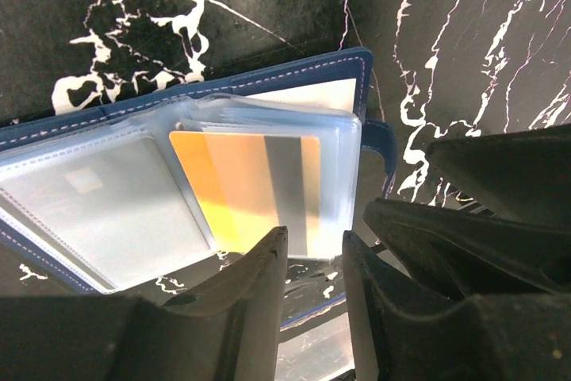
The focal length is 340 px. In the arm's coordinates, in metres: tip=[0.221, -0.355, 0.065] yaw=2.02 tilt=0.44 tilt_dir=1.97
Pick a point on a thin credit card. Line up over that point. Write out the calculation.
Thin credit card: at (253, 171)
Where the gripper would land: (300, 211)
Error right in the picture ~ -0.015 m
Error up in the picture ~ 0.024 m
Picture right, in the arm's axes = (cos(yaw), sin(yaw)) = (cos(2.02), sin(2.02)) = (-0.434, 0.901)
Picture up, in the arm's axes = (-sin(yaw), cos(yaw)) = (-0.901, -0.434)
Move = error right * picture right + error up * picture up = -0.015 * (-0.434, 0.901) + 0.024 * (-0.901, -0.434) = (-0.015, -0.024) m
New position = tip + move = (0.221, -0.355) + (-0.015, -0.024) = (0.206, -0.379) m
Distance to move = sqrt((-0.015)**2 + (-0.024)**2) = 0.028 m
Lined up before the move (within 0.02 m)? 0.028 >= 0.02, so no
